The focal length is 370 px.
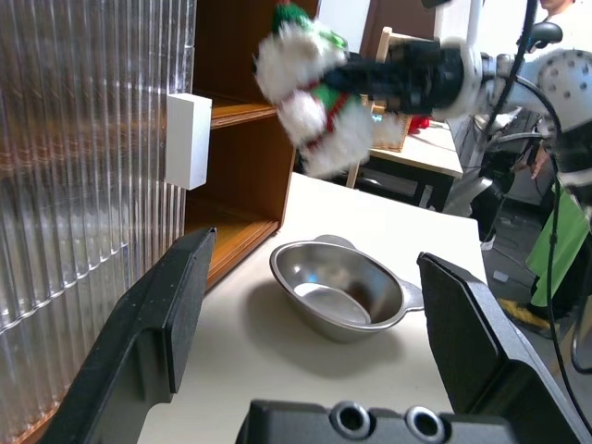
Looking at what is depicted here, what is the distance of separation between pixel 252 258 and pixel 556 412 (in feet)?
1.276

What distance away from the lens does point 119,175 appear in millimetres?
188

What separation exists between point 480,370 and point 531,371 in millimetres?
11

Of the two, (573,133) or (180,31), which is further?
(573,133)

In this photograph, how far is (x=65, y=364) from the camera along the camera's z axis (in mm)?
195

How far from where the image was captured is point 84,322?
7.82 inches

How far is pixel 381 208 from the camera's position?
0.680 metres

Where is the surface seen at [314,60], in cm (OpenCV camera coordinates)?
(1.3, -11.6, 25.9)

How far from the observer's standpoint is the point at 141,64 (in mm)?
178

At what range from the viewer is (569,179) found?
320mm

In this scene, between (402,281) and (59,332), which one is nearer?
(59,332)

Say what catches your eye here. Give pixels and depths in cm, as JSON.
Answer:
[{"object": "steel bowl", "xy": [343, 291], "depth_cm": 40.1}, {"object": "white door handle", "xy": [188, 141], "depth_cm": 20.5}]

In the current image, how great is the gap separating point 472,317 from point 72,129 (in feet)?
0.540

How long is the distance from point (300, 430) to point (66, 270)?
0.540 ft

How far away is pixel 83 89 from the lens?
153 millimetres

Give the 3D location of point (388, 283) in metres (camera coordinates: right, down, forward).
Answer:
(0.094, 0.061, 0.371)

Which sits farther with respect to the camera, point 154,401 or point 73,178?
point 73,178

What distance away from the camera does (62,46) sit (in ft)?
0.453
